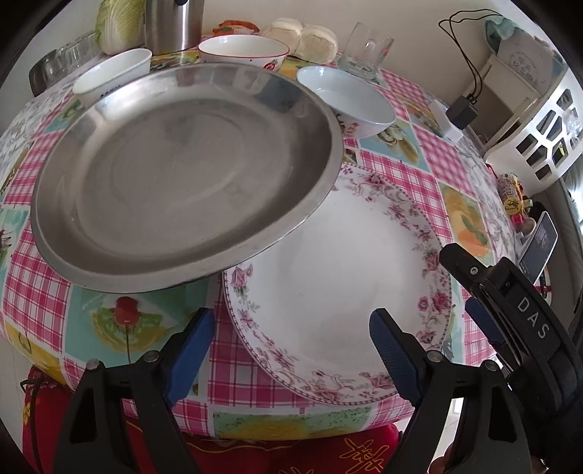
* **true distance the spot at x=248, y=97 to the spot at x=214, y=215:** 0.135m
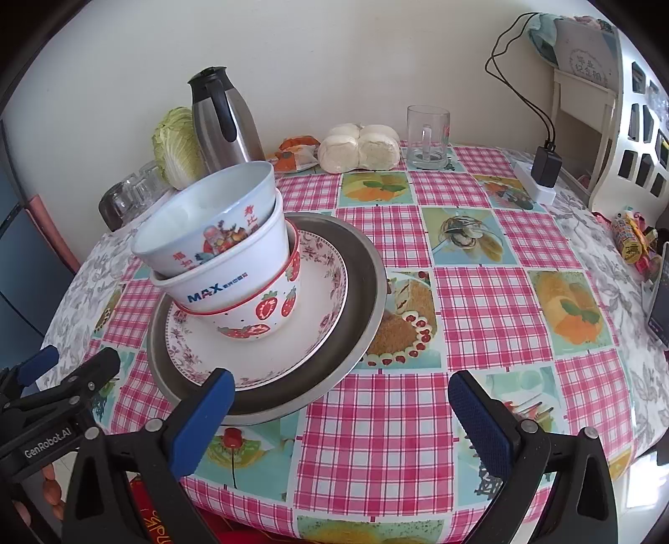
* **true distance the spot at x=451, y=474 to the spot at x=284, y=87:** 0.743m
